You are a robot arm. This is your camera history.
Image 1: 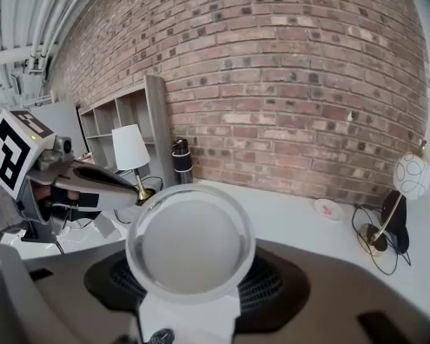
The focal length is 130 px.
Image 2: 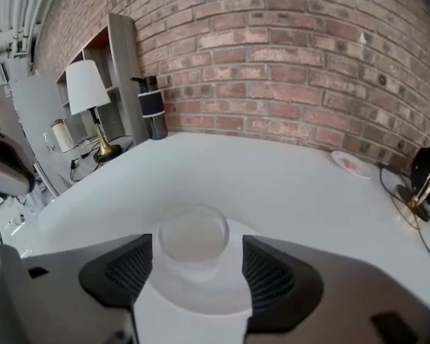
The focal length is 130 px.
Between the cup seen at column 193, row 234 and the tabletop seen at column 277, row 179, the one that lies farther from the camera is the tabletop.
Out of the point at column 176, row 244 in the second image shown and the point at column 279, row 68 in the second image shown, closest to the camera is the point at column 176, row 244 in the second image shown.
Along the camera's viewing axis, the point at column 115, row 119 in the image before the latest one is 78.4cm out.
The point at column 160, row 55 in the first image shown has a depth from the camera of 51.7cm.
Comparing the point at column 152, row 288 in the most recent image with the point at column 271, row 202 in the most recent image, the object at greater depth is the point at column 271, row 202 in the most recent image.
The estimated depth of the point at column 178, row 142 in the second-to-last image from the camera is 59.9cm.
